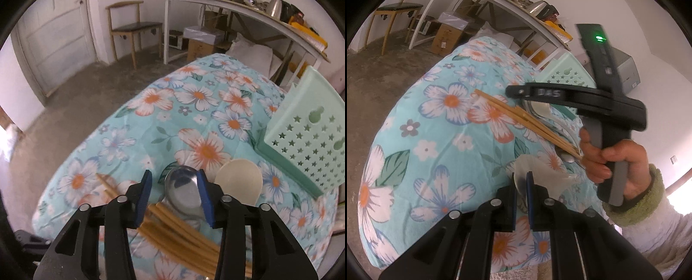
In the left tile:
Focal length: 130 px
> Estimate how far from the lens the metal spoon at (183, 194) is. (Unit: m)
The depth is 0.122 metres.
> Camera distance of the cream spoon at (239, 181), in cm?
Looks like 12.2 centimetres.
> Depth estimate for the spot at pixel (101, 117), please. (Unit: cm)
It's about 76.5 centimetres away.
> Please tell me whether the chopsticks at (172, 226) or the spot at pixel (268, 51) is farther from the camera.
The spot at pixel (268, 51) is the more distant one.
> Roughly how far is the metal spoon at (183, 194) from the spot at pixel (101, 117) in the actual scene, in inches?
About 33.2 inches, straight-line.
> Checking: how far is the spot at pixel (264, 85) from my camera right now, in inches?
The camera is 10.1 inches from the spot at pixel (264, 85).
